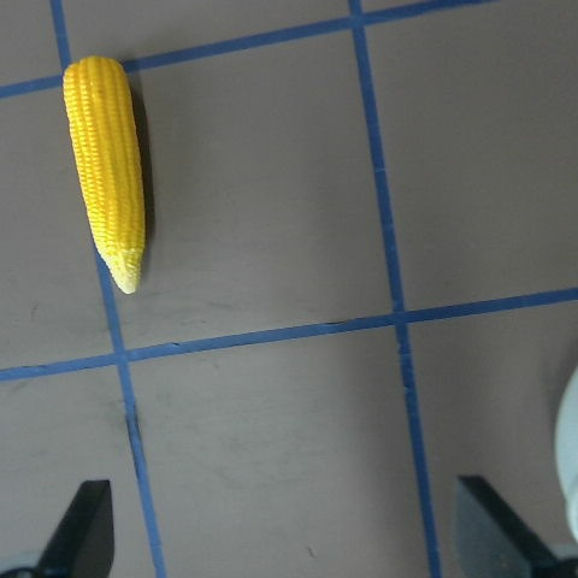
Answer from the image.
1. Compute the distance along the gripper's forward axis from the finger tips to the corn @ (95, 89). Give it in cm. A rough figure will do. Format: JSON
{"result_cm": 28}
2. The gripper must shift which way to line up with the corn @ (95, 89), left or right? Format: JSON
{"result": "left"}
